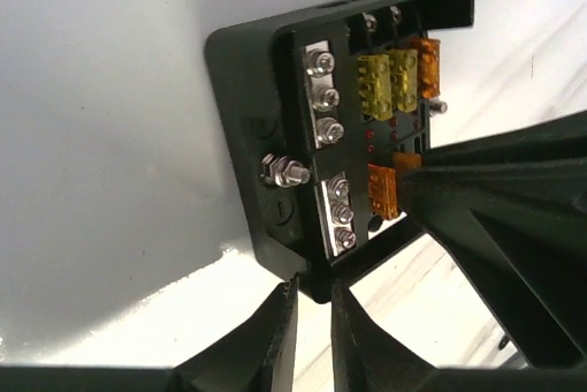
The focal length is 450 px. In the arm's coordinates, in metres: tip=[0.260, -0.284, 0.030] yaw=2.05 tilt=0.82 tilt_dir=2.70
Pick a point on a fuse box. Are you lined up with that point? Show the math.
Fuse box: at (342, 127)
Going straight down, the gripper lands at: (276, 275)
Gap right in the image ≈ 0.015 m
Gap up in the image ≈ 0.051 m
Image right, in the arm's axes = (cos(yaw), sin(yaw)) = (cos(2.05), sin(2.05)) = (-0.461, 0.887)
Image up, in the arm's axes = (-sin(yaw), cos(yaw)) = (-0.887, -0.461)
Move = gap right × image right + gap up × image up = 0.015 × (-0.461, 0.887) + 0.051 × (-0.887, -0.461) = (-0.052, -0.010) m
Goal = tip + move = (0.260, -0.284) + (-0.052, -0.010) = (0.208, -0.294) m
Length of the move = √((-0.052)² + (-0.010)²) = 0.053 m
Lined up (within 0.02 m)? 0.053 ≥ 0.02, so no
